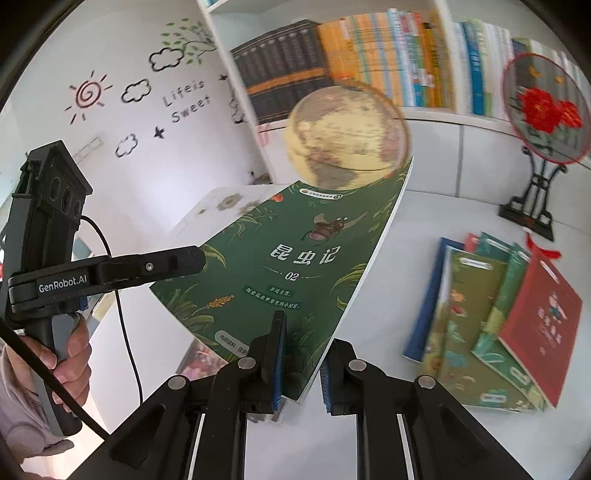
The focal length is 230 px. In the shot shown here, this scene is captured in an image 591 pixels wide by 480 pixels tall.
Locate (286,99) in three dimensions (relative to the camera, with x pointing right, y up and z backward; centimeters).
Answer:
(-2.8, 37.7, -43.2)

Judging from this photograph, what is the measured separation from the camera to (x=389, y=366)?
0.244m

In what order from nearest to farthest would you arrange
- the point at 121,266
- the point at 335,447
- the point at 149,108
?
the point at 121,266
the point at 335,447
the point at 149,108

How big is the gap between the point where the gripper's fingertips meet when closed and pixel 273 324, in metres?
0.028

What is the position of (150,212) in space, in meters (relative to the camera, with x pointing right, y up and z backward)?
(-0.993, 0.337, -1.277)

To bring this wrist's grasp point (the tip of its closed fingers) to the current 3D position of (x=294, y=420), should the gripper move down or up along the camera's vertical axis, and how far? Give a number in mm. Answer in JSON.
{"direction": "down", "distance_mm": 157}

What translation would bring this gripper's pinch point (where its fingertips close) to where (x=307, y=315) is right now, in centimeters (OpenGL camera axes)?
(0.4, 0.6, -0.1)

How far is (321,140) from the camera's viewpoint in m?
0.271

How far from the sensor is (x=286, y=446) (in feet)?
0.681

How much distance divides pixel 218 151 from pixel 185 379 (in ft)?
6.369

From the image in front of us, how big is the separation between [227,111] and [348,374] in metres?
2.118

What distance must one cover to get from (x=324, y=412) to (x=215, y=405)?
0.227m

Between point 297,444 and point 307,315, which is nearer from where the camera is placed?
point 307,315

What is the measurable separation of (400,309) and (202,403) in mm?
288

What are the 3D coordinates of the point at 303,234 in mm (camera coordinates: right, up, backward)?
(4, 24, -195)

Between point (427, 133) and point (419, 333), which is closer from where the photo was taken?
point (419, 333)

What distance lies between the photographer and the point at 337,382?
7.3cm

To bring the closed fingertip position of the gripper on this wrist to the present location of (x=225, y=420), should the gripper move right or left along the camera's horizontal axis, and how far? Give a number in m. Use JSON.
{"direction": "left", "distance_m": 0.022}

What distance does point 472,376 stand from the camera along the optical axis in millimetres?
177

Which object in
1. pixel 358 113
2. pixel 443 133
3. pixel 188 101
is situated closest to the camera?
pixel 358 113

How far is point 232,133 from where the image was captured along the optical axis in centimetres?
170.6

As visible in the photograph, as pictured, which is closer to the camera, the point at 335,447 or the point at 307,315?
the point at 307,315

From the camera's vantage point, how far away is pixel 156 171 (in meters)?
1.236

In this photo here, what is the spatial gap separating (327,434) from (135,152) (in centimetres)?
165.0

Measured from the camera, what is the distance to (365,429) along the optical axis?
49 mm

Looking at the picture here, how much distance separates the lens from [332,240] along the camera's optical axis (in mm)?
172

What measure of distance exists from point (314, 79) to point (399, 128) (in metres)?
0.243
